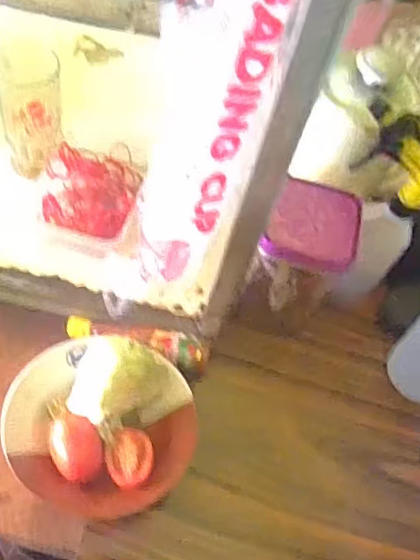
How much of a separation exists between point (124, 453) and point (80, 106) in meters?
0.48

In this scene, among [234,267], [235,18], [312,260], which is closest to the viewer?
[235,18]

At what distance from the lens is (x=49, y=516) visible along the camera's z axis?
466mm

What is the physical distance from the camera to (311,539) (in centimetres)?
50.3

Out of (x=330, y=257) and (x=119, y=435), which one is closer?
(x=119, y=435)

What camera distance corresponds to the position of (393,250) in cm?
66.2

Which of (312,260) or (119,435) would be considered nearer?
(119,435)

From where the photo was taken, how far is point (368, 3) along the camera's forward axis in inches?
27.69

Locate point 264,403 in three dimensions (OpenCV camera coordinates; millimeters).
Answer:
(61, 141, 589)

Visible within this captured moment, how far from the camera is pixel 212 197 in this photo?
506mm

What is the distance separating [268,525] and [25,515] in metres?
0.25

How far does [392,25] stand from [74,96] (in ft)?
1.37

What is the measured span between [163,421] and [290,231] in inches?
8.89

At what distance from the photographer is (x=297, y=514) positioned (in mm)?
532

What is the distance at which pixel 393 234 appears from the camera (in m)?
0.67

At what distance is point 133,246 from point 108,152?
0.16 m

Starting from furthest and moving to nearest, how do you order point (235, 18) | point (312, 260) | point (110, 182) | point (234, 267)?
1. point (110, 182)
2. point (312, 260)
3. point (234, 267)
4. point (235, 18)

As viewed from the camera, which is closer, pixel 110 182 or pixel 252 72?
pixel 252 72

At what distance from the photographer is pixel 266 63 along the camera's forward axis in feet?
1.38

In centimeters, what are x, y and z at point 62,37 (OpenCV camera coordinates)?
(-22.7, -35.2, 85.6)

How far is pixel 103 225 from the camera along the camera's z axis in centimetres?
60.5

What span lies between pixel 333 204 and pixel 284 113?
21.8cm

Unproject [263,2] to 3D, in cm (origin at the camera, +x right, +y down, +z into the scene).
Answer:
(3.0, -17.4, 39.6)
